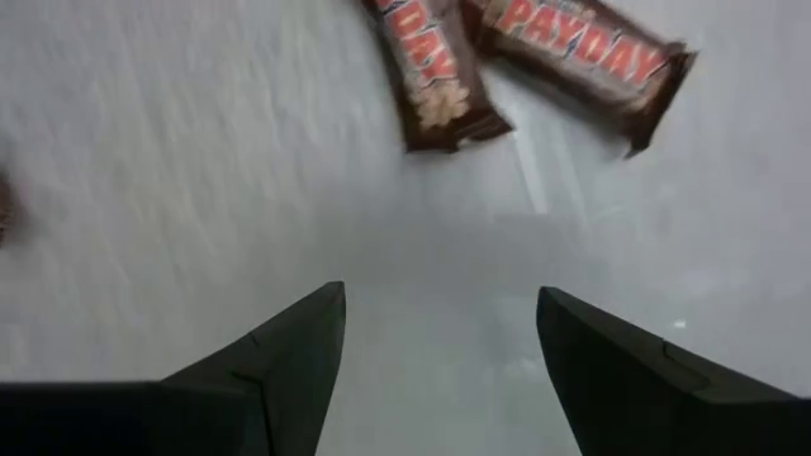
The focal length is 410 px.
> What is the two-direction offset between the gripper axis and the brown candy bar at 449,115 in millimetres? No need to be exact. Leave out the unit. Positive means right and down.
4, -42
> The brown candy bar at 449,115 — how far ahead of the fingertips along the approach axis in millimetres? No need to be exact. Leave out the unit.
53
